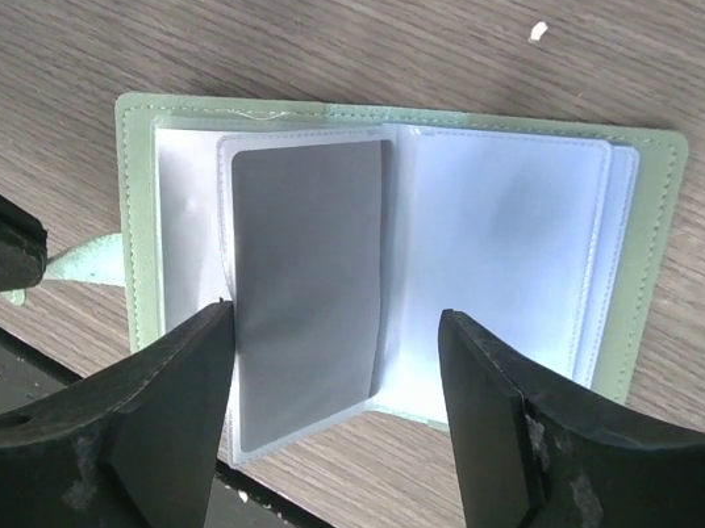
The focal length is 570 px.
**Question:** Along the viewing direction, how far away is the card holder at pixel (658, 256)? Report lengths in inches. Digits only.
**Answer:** 6.5

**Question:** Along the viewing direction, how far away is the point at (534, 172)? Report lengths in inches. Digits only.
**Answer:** 6.5

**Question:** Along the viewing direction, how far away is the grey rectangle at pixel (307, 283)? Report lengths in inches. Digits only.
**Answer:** 6.2

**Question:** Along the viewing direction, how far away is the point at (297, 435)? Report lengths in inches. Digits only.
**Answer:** 6.6

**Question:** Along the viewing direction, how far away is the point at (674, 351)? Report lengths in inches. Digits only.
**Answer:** 6.7

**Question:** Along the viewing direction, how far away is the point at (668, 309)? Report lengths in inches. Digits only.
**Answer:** 6.6

